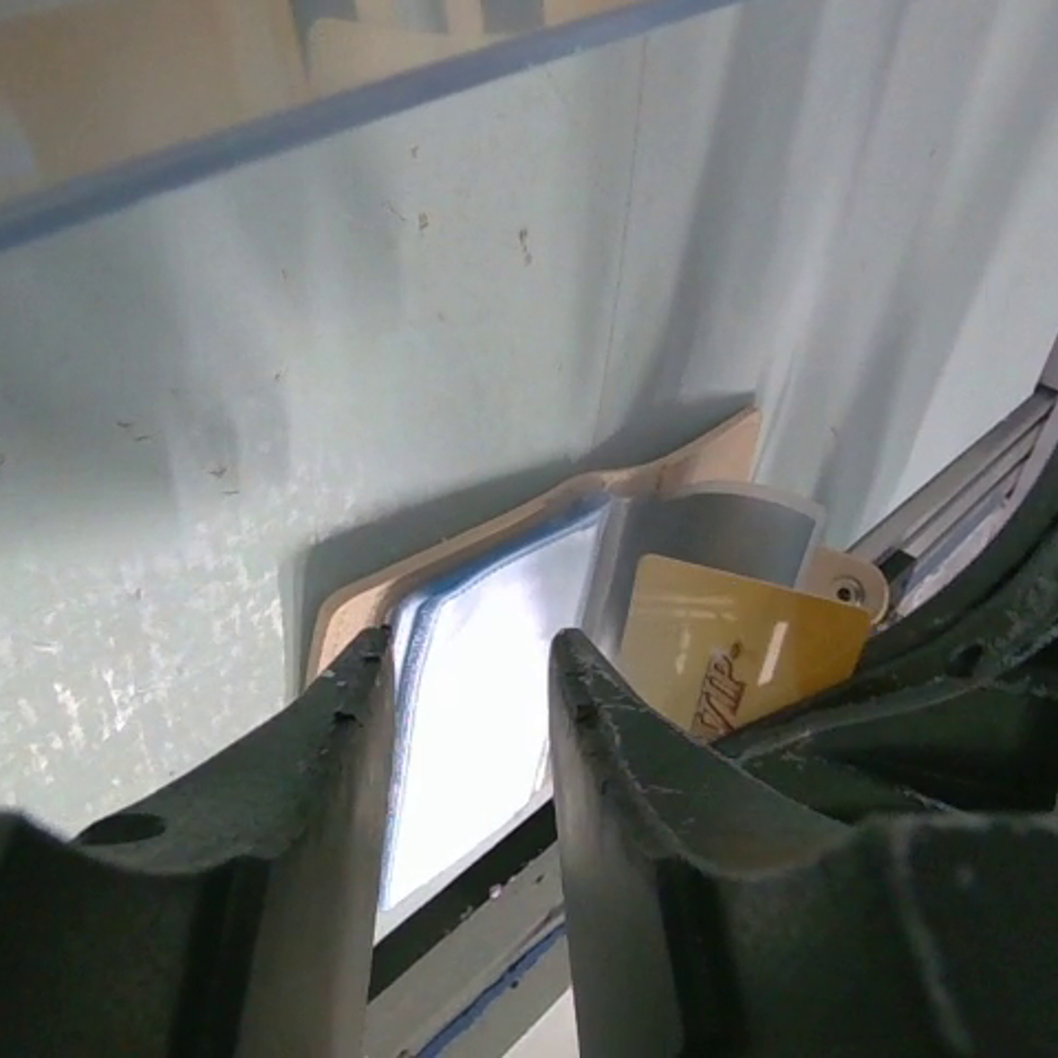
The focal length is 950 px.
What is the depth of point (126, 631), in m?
0.143
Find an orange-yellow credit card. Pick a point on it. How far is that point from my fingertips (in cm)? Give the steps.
Where the fingertips would meet: at (470, 652), depth ≈ 14.9 cm
Orange-yellow credit card: at (741, 644), depth ≈ 22.8 cm
Ahead = object depth − fingertip depth = 22.8 − 14.9 = 7.9 cm
Right of the fingertips ≈ 6.4 cm
Down from the fingertips ≈ 0.8 cm
Distance = √(ahead² + right² + down²) = √(7.9² + 6.4² + 0.8²) = 10.2 cm
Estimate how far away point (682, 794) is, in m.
0.083
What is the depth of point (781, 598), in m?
0.218
